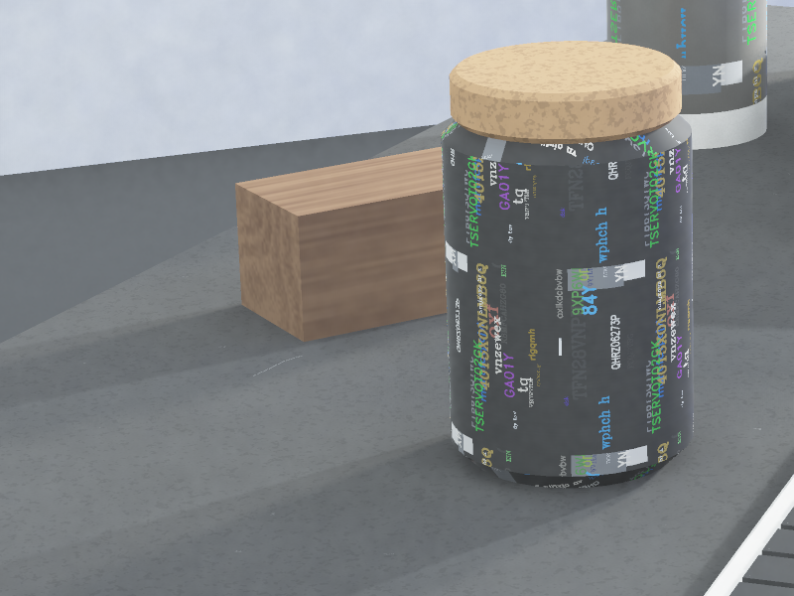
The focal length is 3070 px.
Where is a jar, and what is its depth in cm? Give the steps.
Pixel: (569, 262)
Edge pixels: (564, 41), (573, 487)
Apparent size = sqrt((573 - 564)^2 + (487 - 41)^2) = 446 px
Actual size: about 13.5 cm
Distance = focal length * actual size / apparent size = 3070 * 13.5 / 446 = 92.9 cm
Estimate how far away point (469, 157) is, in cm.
89.1
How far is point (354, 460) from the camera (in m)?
0.943
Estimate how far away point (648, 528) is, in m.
0.882
